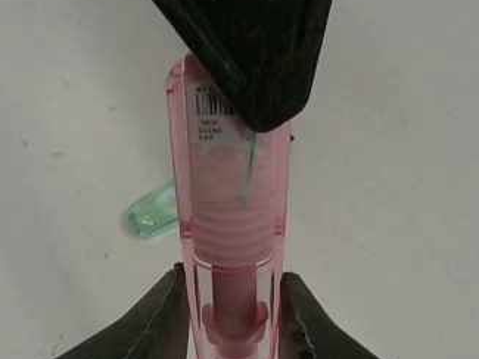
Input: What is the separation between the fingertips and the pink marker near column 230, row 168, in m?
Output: 0.039
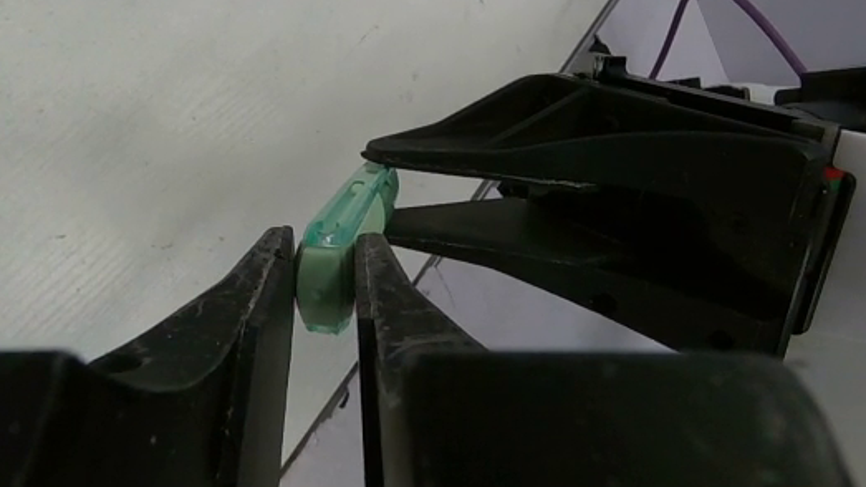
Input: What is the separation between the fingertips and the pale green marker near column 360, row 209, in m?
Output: 0.029
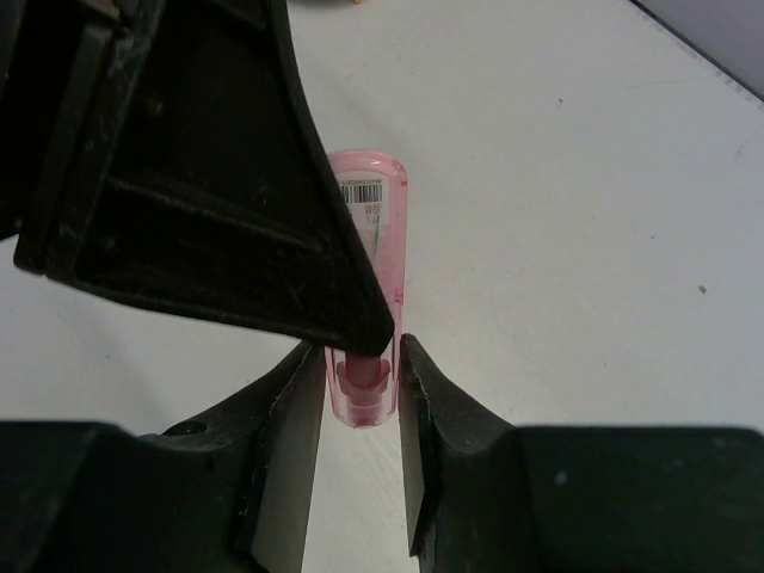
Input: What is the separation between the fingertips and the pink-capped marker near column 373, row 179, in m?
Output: 0.055
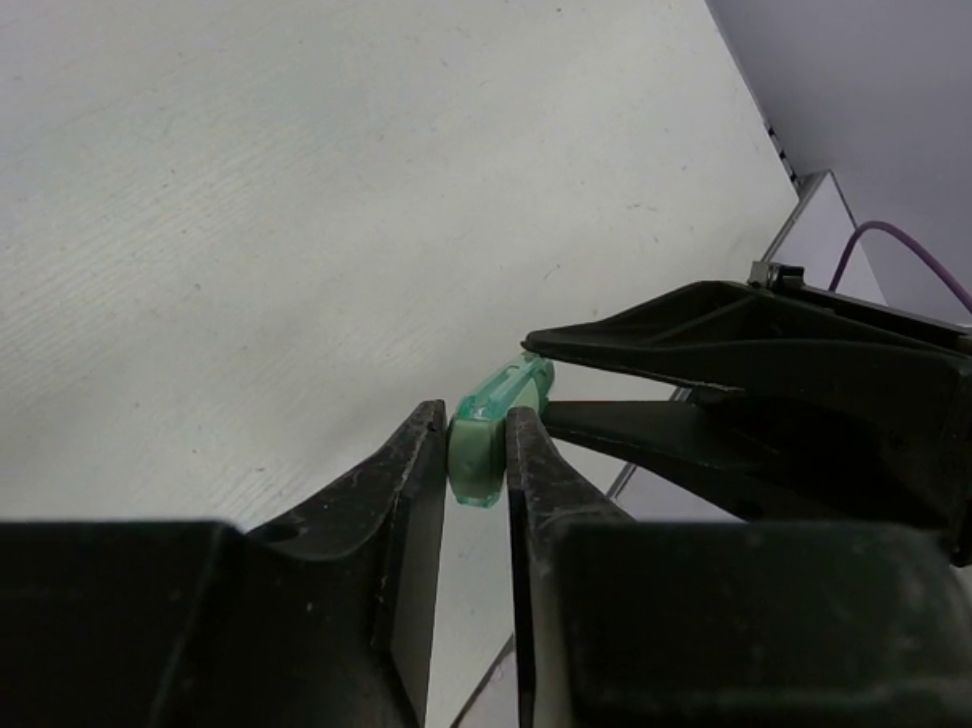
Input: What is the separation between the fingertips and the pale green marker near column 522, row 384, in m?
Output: 0.035
